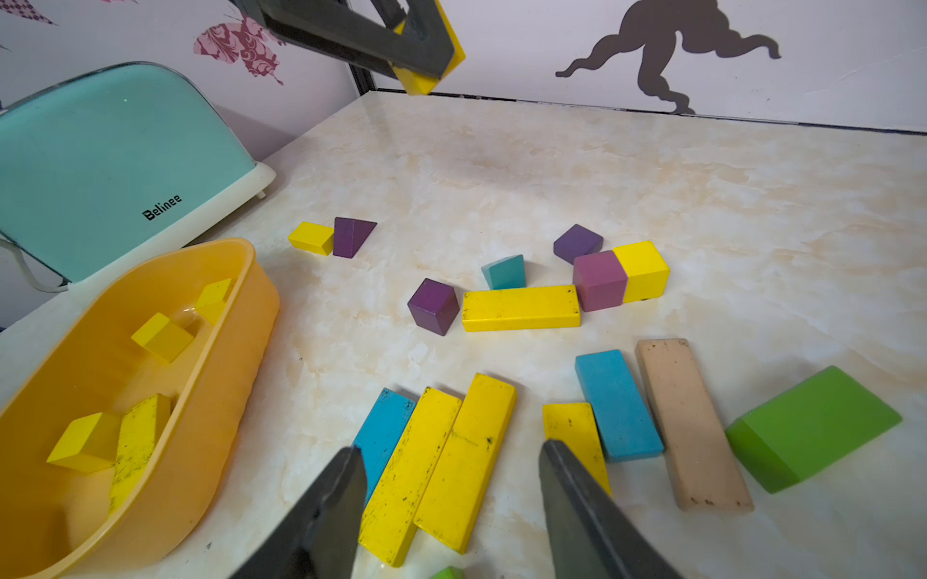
**Question:** To get my fingers lined up with the small yellow block located at (645, 266), which way and how far do I move sideways?
**Answer:** Right 14.1 centimeters.

**Question:** Robot, how far are your fingertips from the purple block located at (432, 304)?
**Answer:** 16.7 centimeters.

**Question:** Estimate how much forward motion is left before the fingertips come level with the small yellow block located at (645, 266).
**Answer:** 15.5 centimeters.

